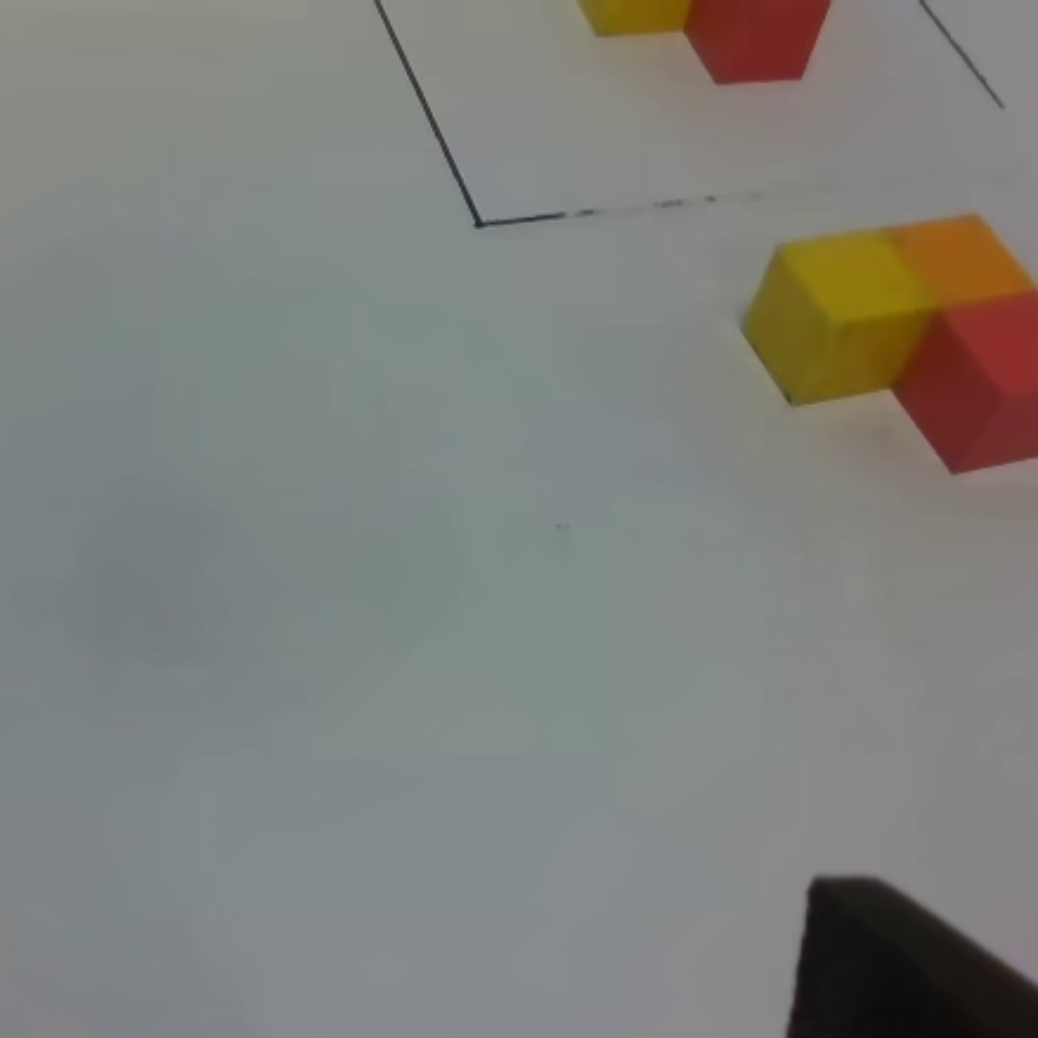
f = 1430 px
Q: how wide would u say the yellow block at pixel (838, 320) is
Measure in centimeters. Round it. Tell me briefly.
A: 6 cm
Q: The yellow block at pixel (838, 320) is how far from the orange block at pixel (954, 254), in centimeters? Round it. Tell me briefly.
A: About 5 cm, straight-line.
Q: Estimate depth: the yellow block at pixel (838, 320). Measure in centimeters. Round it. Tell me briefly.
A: It's roughly 46 cm from the lens.
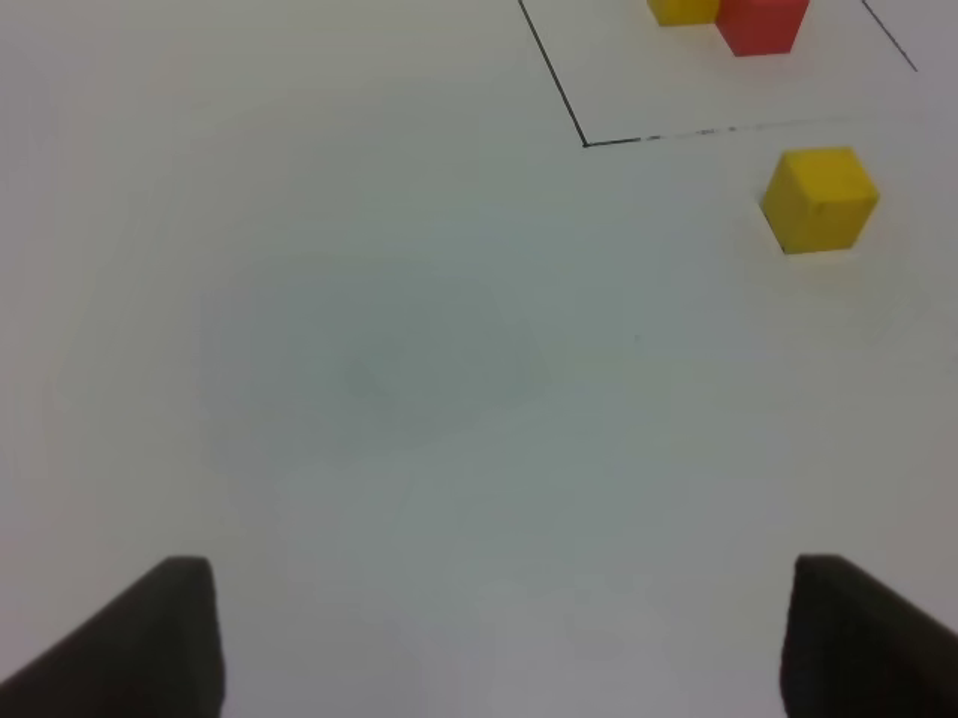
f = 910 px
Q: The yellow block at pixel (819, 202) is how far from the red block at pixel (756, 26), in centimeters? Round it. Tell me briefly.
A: About 18 cm, straight-line.
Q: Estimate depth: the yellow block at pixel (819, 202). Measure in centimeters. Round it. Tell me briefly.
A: It's roughly 46 cm from the lens.
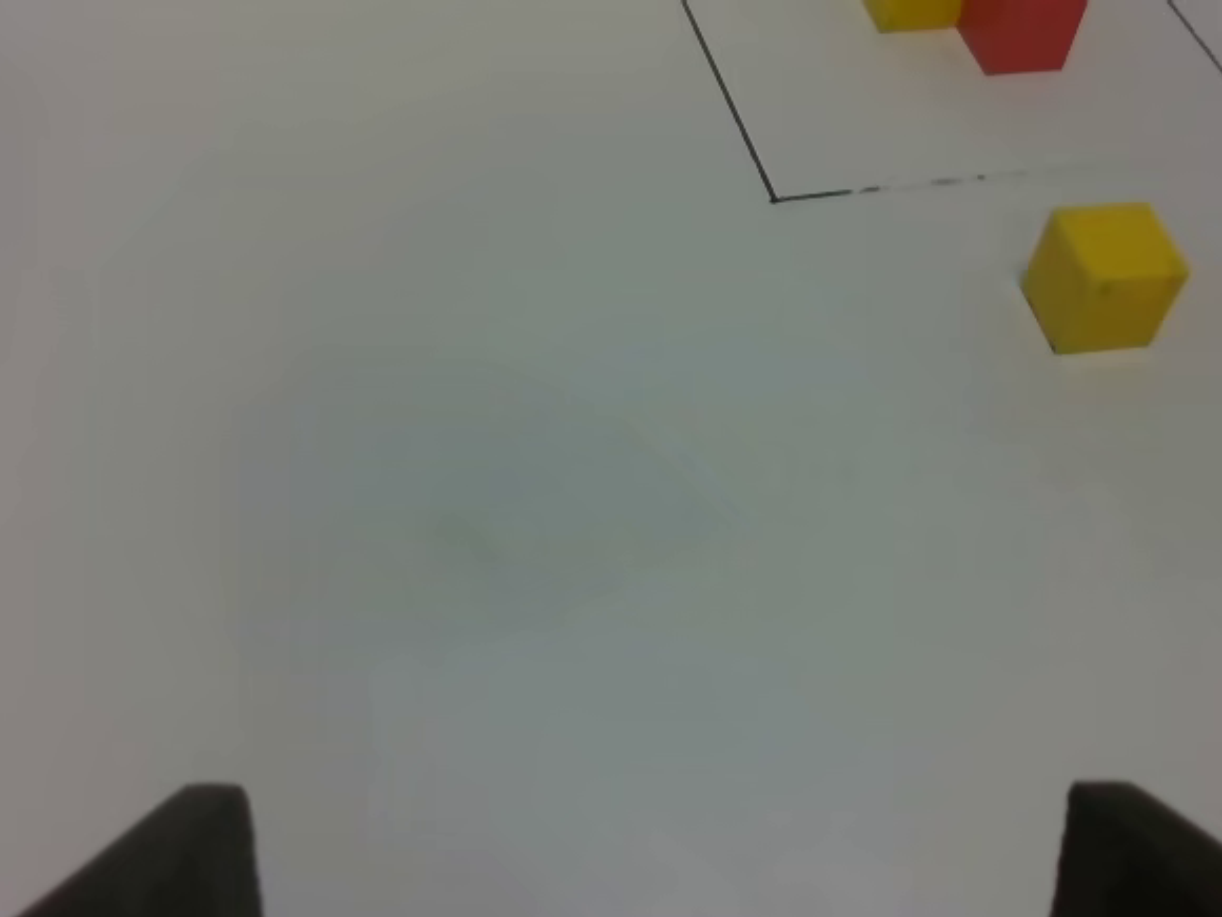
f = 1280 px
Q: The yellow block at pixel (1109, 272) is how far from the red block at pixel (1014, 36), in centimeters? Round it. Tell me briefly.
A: About 17 cm, straight-line.
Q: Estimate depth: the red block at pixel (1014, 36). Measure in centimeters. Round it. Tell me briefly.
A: It's roughly 58 cm from the lens.
